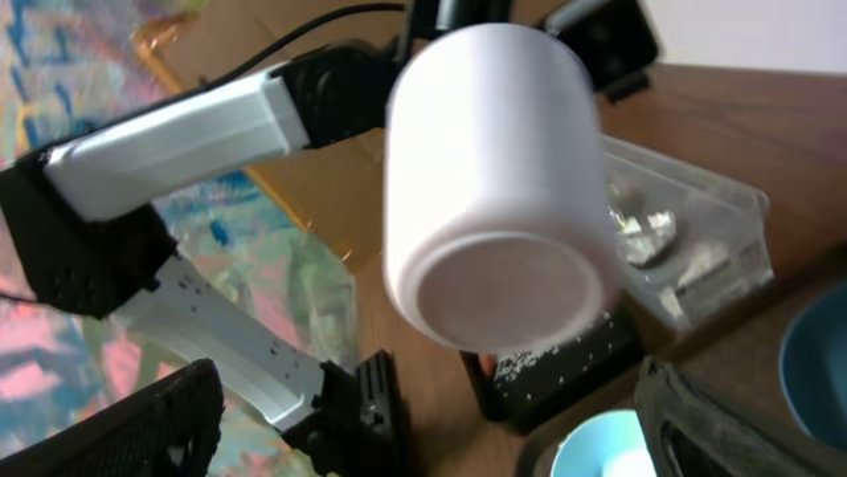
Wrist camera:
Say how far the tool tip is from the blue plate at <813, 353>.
About 38.3 centimeters from the blue plate at <813, 353>.
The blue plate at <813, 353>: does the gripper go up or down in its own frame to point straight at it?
You'd move down.
